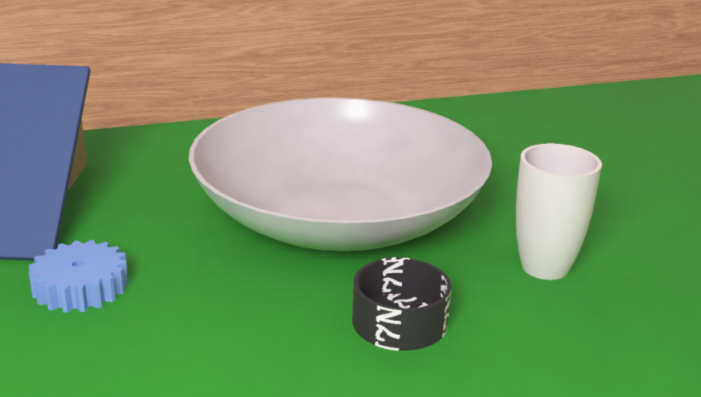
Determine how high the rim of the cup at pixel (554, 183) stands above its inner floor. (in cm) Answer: 6.8
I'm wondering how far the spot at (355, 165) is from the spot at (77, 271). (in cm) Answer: 22.8
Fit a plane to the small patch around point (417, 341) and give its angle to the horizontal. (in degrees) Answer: 89
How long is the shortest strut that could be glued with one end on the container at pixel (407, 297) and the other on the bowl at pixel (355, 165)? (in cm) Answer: 1.4
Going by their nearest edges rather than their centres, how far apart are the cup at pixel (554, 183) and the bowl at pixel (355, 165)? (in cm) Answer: 2.2
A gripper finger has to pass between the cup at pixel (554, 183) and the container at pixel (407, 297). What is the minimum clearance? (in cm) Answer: 6.4
